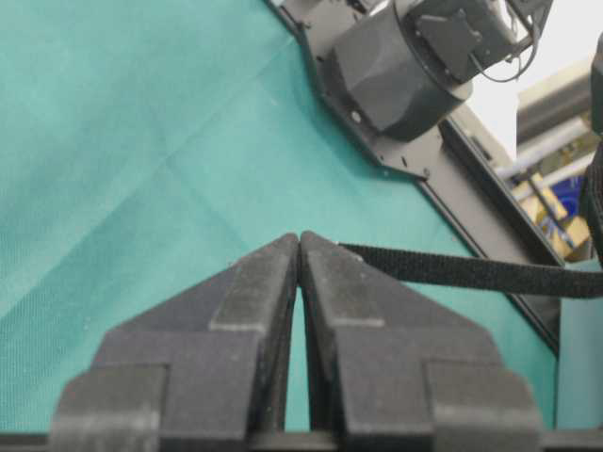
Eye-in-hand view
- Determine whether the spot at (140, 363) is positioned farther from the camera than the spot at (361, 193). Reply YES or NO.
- NO
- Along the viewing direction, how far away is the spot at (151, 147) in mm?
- Close to 395 mm.
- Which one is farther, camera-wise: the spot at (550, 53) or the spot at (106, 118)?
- The spot at (550, 53) lies farther out.
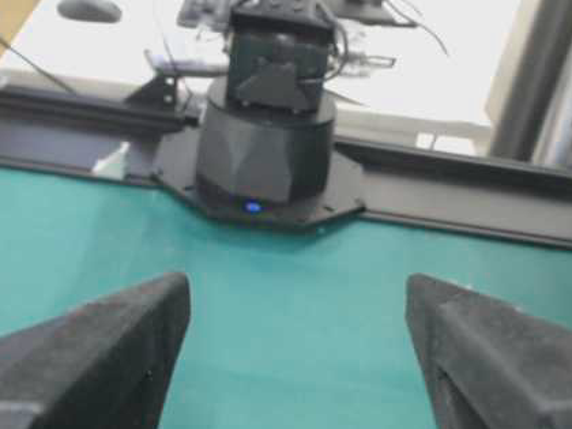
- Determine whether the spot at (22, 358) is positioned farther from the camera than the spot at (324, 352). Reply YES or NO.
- NO
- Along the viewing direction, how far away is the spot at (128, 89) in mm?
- Close to 1174 mm.
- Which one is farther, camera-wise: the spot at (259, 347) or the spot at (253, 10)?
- The spot at (253, 10) lies farther out.
